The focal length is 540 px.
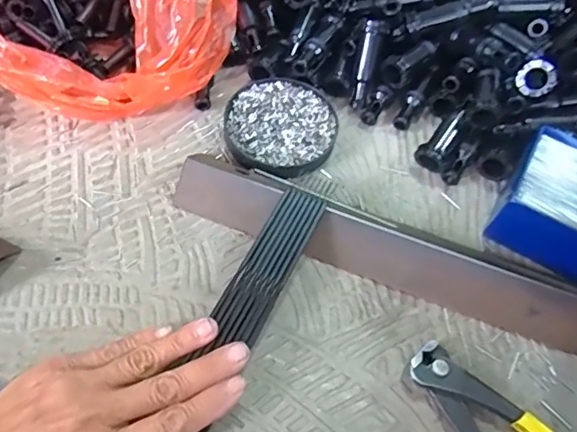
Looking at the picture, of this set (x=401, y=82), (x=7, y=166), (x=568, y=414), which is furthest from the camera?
(x=401, y=82)

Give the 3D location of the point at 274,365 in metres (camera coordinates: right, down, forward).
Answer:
(-0.009, 0.088, 0.321)

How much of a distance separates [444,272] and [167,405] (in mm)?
184

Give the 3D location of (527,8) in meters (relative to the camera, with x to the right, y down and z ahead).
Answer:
(0.179, -0.156, 0.411)

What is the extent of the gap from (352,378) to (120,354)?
0.439 feet

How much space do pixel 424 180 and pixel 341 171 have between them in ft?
0.204

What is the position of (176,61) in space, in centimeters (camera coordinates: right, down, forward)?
(-8.2, -11.4, 39.0)

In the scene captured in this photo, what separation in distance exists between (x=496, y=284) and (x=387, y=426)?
0.108m

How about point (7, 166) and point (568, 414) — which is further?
point (7, 166)

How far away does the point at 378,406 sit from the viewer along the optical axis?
316 mm

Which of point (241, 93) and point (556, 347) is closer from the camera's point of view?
point (556, 347)

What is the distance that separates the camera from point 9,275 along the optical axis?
13.09 inches

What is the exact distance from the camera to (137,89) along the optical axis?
1.209 feet

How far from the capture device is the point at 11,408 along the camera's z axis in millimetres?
270

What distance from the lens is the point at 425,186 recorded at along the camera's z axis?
402mm

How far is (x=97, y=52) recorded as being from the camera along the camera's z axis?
1.411ft

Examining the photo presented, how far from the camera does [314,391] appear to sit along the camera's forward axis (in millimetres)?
315

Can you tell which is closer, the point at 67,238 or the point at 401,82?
the point at 67,238

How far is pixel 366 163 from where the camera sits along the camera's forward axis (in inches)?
16.05

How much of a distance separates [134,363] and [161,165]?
150mm

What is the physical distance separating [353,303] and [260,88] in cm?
17.9

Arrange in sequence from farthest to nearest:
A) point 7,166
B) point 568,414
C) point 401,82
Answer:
point 401,82 → point 7,166 → point 568,414

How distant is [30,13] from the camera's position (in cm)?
39.2
